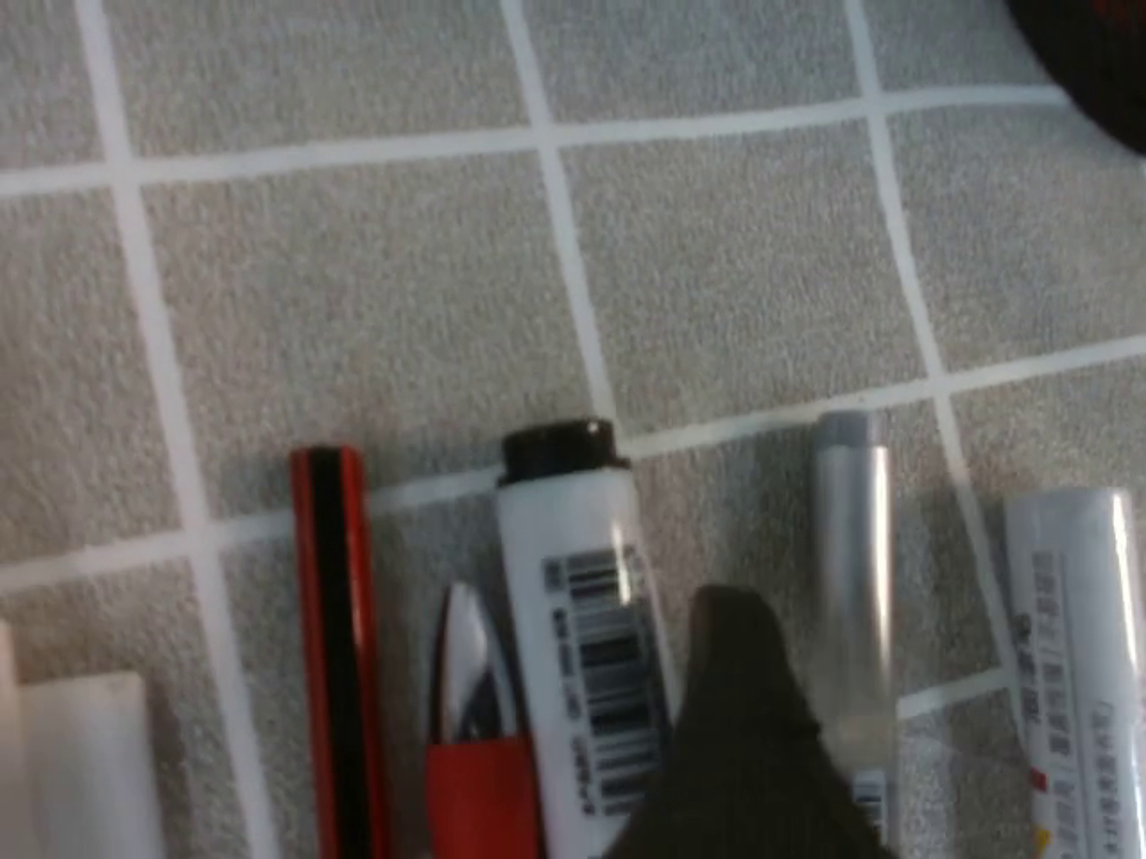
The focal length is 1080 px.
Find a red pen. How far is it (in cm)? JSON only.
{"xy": [332, 535], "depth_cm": 12.0}
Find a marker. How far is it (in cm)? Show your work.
Position in the image: (598, 679)
Endpoints: (518, 649), (664, 627)
Apparent span = √((664 − 518)² + (649 − 627)²) = 148 px
Actual span ≈ 1.7 cm
Depth = focal length × actual span ÷ apparent span = 1080 × 1.7 ÷ 148 = 12.4 cm
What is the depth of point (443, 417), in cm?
13.0
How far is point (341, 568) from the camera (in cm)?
12.0
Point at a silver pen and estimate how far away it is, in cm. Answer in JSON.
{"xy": [853, 666], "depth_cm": 13.2}
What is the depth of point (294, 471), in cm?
12.1
